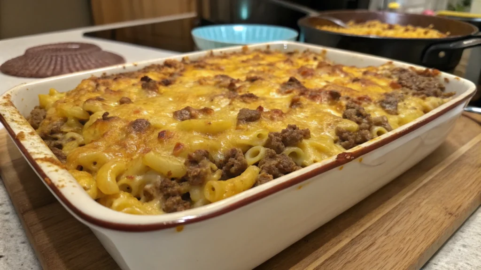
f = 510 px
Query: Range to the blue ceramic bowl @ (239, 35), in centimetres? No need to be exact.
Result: Depth: 76 centimetres.
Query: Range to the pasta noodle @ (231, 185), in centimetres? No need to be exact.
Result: Depth: 31 centimetres.
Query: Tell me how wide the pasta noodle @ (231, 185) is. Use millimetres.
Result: Just about 10 millimetres.
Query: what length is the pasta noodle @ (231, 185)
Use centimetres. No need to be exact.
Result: About 4 centimetres.
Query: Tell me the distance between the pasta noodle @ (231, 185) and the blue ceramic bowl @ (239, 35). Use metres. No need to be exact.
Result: I'd say 0.48 metres.
